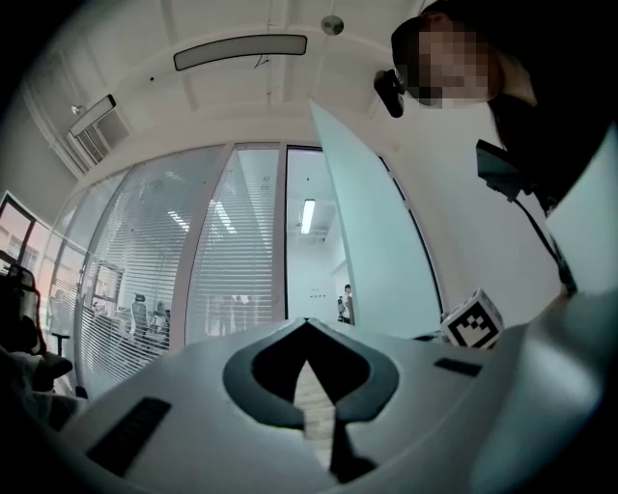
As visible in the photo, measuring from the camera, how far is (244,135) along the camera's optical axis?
41.70 inches

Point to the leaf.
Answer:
(372, 241)

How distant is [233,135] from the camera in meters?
1.052

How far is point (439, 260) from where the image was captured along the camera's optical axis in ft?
2.540

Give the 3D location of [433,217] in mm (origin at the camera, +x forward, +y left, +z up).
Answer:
(935, -968, 232)

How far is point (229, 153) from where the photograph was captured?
3.059 ft

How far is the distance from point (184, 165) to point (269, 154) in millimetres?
700

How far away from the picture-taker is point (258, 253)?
26.03 inches

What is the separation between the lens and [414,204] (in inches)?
37.88

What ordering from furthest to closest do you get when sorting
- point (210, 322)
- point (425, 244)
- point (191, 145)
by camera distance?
point (191, 145), point (425, 244), point (210, 322)

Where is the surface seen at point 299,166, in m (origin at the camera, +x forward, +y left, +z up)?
(2.277, 0.172, 1.367)

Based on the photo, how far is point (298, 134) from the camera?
1.138 metres

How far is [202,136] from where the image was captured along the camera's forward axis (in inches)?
40.61

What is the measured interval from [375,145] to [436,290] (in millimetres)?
1458

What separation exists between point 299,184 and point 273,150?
1629 millimetres

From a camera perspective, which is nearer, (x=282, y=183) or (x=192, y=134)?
(x=282, y=183)

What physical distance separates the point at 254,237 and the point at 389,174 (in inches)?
47.16
